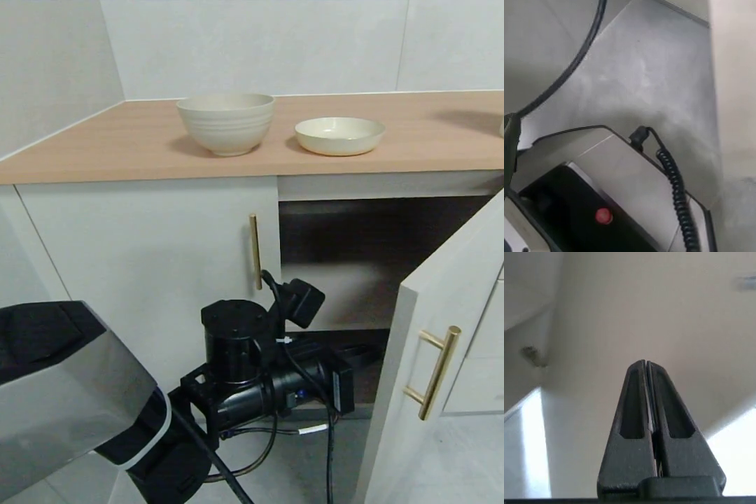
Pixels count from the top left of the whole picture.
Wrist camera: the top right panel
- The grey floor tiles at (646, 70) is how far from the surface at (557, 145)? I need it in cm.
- 33.6 centimetres.
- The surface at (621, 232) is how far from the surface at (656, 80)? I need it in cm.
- 42.0 centimetres.
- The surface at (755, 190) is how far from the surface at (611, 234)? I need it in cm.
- 35.3 centimetres.
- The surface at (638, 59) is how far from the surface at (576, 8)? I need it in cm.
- 21.2 centimetres.
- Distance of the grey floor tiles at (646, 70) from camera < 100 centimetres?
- Yes.
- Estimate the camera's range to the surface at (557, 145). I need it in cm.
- 64.3 centimetres.
